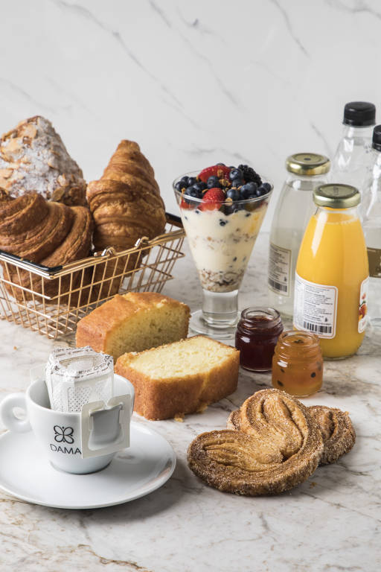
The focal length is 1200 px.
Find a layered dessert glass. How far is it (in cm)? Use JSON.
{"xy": [219, 252], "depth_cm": 107.5}
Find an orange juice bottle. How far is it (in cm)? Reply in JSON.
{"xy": [333, 273], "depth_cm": 103.5}
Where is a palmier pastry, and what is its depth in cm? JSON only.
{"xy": [260, 447], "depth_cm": 90.6}
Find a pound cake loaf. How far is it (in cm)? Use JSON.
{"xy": [181, 376], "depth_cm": 98.1}
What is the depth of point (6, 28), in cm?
144.1
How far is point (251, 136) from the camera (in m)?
1.48
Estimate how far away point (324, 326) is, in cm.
104.6
